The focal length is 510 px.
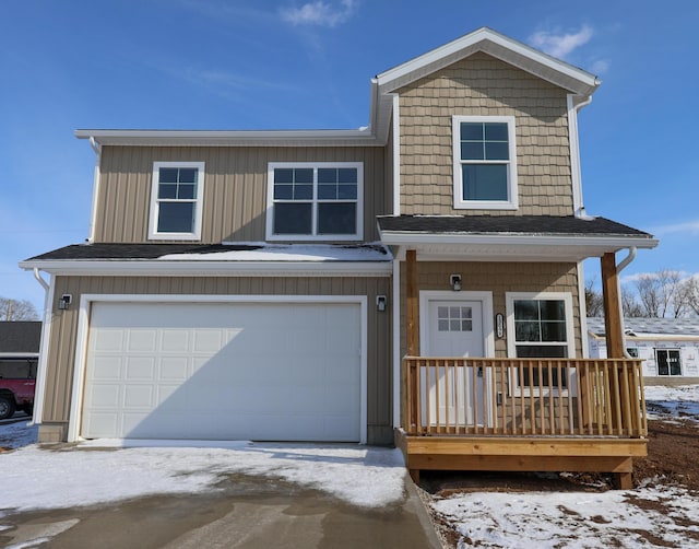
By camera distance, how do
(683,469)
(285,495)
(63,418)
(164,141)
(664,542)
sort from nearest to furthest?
(664,542), (285,495), (683,469), (63,418), (164,141)

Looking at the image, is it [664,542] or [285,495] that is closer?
[664,542]

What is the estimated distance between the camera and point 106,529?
371 cm

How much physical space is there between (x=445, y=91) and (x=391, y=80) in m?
0.87

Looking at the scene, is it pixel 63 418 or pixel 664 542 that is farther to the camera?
pixel 63 418

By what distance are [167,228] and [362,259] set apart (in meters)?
3.75

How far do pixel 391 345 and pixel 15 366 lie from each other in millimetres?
11915

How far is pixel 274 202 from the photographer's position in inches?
359

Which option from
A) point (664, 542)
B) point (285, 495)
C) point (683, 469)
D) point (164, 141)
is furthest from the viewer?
point (164, 141)

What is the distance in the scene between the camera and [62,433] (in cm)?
764

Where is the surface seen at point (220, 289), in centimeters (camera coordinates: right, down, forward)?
(-201, 23, 798)

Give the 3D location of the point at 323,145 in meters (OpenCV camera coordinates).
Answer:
(-0.46, -2.31, 9.25)

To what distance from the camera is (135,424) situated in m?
7.75

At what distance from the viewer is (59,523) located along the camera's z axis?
3.84m

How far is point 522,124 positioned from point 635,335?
19397 millimetres

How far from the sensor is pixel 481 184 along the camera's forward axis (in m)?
7.70

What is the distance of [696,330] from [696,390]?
19.8ft

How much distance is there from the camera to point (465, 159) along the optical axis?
7.71 m

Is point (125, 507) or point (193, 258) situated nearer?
point (125, 507)

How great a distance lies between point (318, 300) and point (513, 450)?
11.5 ft

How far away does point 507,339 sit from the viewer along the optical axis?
24.2 ft

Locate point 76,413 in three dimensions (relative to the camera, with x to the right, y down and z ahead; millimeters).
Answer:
(-4070, 2080, 7688)

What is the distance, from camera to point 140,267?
785cm
